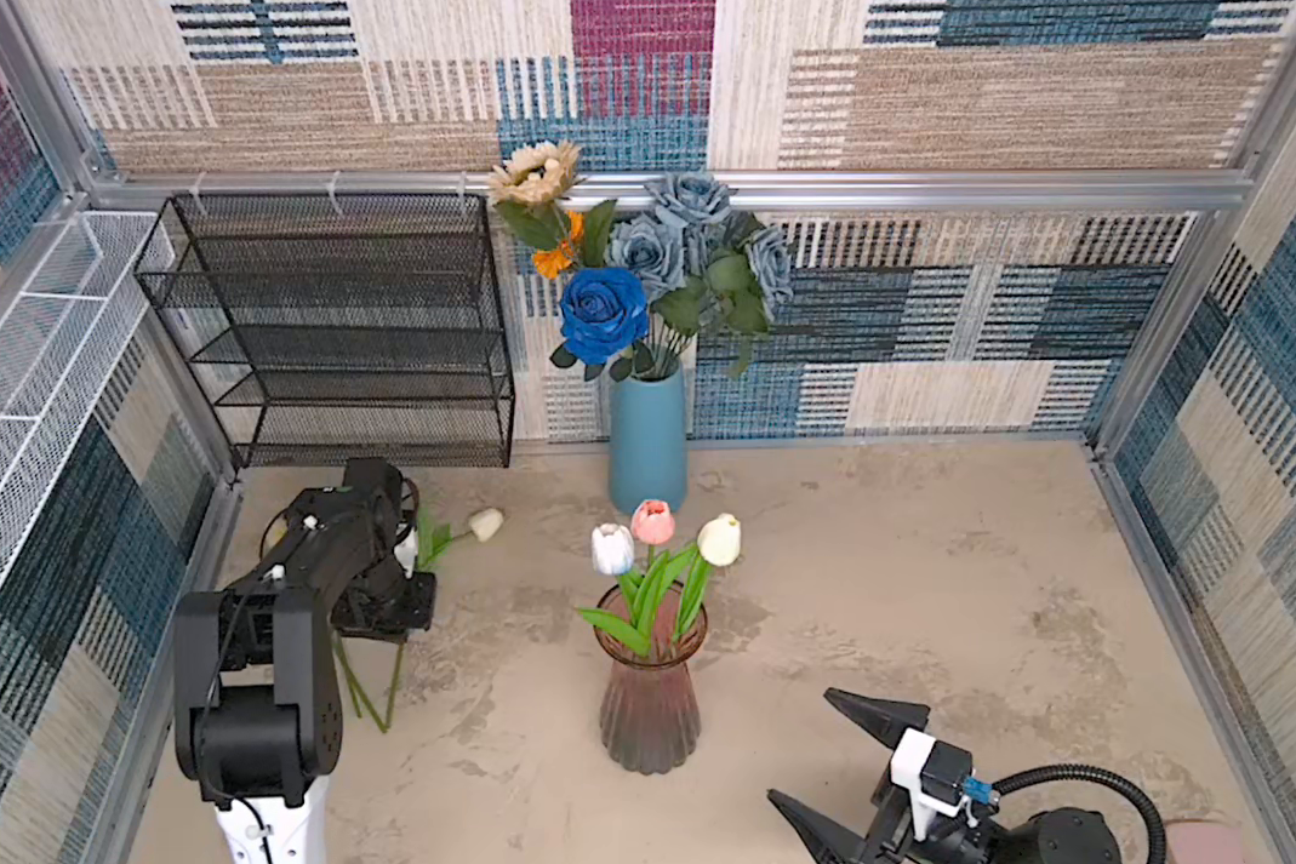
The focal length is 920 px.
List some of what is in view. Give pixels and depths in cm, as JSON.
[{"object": "dark blue rose", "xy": [606, 310], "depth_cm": 71.7}, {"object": "cream sunflower", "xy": [534, 176], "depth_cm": 86.9}, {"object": "orange marigold flower", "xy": [551, 263], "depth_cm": 96.0}, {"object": "teal ceramic vase", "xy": [649, 434], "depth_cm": 106.8}, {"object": "dark red glass vase", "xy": [650, 726], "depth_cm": 87.0}, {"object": "black wire shelf rack", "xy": [320, 331], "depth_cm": 112.8}]
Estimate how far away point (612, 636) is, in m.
0.806
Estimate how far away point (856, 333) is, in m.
1.163
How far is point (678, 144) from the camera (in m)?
0.959
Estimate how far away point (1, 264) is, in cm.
84.4
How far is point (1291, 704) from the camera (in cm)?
94.9
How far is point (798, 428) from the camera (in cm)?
127.9
